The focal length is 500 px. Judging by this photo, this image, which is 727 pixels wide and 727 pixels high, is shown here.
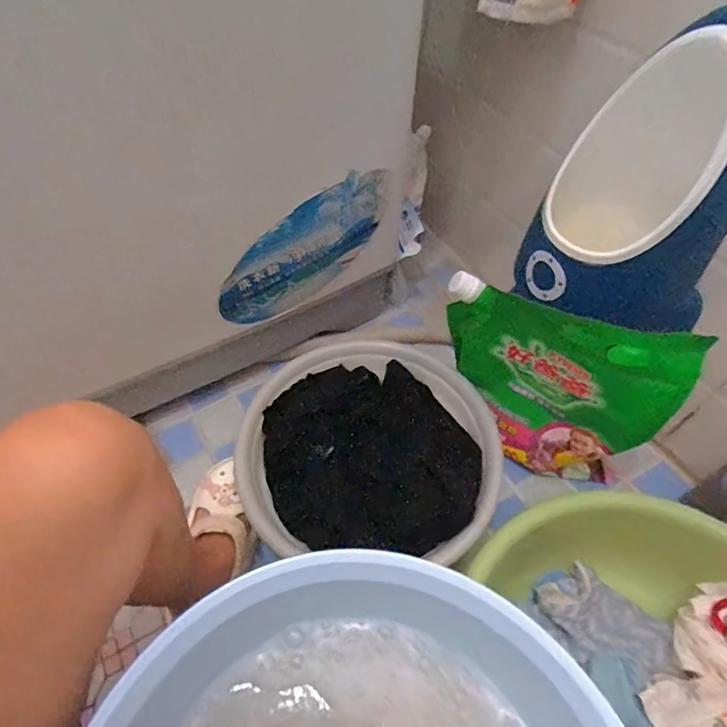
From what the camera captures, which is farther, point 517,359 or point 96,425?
point 517,359

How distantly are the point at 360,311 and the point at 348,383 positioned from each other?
0.20 m

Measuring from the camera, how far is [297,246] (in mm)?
699

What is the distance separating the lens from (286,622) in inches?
17.88

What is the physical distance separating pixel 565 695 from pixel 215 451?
61.7 cm

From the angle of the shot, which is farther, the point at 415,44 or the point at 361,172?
the point at 361,172

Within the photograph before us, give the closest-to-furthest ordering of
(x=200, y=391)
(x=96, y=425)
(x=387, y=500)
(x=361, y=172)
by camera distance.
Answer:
(x=96, y=425), (x=361, y=172), (x=387, y=500), (x=200, y=391)

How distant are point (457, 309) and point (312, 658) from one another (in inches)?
16.28

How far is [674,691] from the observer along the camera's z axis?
561 mm

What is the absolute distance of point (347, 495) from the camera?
2.407 ft

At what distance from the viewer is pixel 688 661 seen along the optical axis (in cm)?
58.0

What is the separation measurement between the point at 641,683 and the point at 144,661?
0.53 meters

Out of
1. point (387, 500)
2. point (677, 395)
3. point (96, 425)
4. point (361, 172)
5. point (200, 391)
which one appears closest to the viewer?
point (96, 425)

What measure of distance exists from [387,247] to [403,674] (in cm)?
58.3

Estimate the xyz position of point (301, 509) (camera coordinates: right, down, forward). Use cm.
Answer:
(-9.0, 20.9, 71.7)

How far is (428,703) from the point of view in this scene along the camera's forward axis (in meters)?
0.43

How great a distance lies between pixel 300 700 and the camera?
42.5cm

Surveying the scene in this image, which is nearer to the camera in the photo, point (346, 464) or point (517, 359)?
point (517, 359)

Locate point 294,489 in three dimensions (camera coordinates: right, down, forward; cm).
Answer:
(-10.0, 18.0, 71.8)

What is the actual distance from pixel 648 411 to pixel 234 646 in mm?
508

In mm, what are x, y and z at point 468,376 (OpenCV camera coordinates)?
(154, 19, 746)

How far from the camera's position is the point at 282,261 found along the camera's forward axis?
27.70 inches

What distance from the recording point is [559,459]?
2.390ft
